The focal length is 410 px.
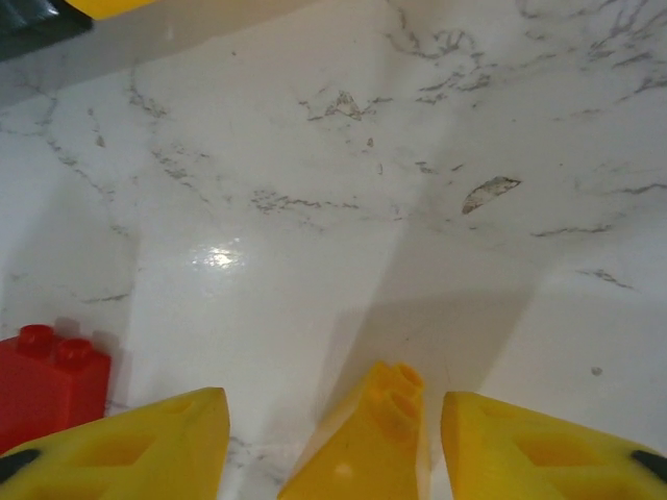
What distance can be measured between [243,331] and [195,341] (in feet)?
0.056

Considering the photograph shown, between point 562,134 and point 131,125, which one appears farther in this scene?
point 131,125

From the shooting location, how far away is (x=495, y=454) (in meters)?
0.064

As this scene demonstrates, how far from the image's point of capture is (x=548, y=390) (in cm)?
10.1

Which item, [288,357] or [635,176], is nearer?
[635,176]

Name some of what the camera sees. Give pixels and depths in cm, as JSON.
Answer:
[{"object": "yellow brick", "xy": [369, 439], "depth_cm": 8.2}]

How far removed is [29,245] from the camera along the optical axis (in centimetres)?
14.0

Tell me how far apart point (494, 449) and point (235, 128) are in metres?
0.099

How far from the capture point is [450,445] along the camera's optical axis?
0.285 ft

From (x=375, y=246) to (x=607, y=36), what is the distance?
2.78 inches

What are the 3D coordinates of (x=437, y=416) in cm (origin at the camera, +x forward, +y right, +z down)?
(10.9, 2.8, 4.4)

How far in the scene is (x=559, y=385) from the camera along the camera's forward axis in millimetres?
101

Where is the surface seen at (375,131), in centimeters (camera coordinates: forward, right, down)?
(10.6, 1.1, -3.1)

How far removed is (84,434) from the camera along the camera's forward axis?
0.069 m

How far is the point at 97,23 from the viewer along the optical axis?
124 mm

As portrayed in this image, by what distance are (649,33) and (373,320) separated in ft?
0.297

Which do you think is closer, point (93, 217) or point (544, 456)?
point (544, 456)

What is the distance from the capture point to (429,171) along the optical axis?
103 mm
